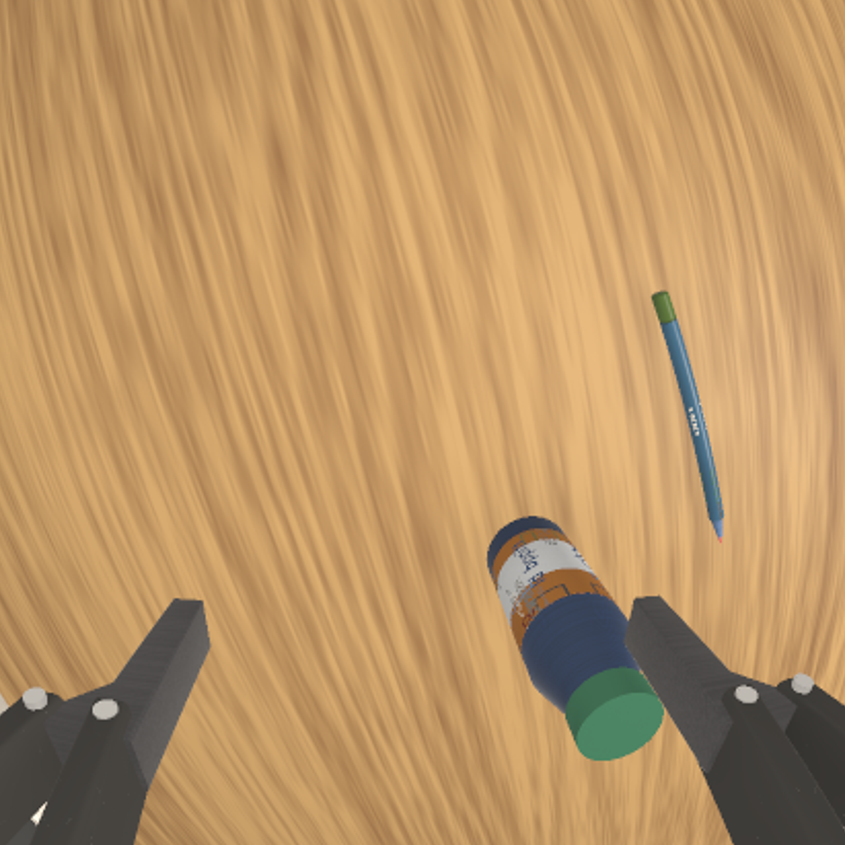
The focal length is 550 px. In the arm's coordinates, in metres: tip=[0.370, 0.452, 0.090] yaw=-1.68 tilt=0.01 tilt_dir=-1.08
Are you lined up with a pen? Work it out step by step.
Pen: pixel (691, 408)
Going straight down, the gripper lands at: (400, 459)
Error right in the image ≈ 0.142 m
Error up in the image ≈ 0.030 m
Image right, in the arm's axes = (cos(yaw), sin(yaw)) = (cos(-1.68), sin(-1.68)) = (-0.109, -0.994)
Image up, in the arm's axes = (-sin(yaw), cos(yaw)) = (0.994, -0.109)
Move = error right × image right + error up × image up = 0.142 × (-0.109, -0.994) + 0.030 × (0.994, -0.109) = (0.014, -0.144) m
Goal = tip + move = (0.370, 0.452) + (0.014, -0.144) = (0.384, 0.308) m
Length of the move = √(0.014² + (-0.144)²) = 0.145 m
Lined up (within 0.02 m)? 0.145 ≥ 0.02, so no
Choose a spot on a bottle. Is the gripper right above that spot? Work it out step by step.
Bottle: pixel (572, 638)
Going straight down, the gripper lands at: (400, 459)
Error right in the image ≈ 0.055 m
Error up in the image ≈ -0.034 m
Image right, in the arm's axes = (cos(yaw), sin(yaw)) = (cos(-1.68), sin(-1.68)) = (-0.109, -0.994)
Image up, in the arm's axes = (-sin(yaw), cos(yaw)) = (0.994, -0.109)
Move = error right × image right + error up × image up = 0.055 × (-0.109, -0.994) + (-0.034) × (0.994, -0.109) = (-0.040, -0.051) m
Goal = tip + move = (0.370, 0.452) + (-0.040, -0.051) = (0.330, 0.401) m
Length of the move = √((-0.040)² + (-0.051)²) = 0.065 m
Lined up (within 0.02 m)? 0.065 ≥ 0.02, so no
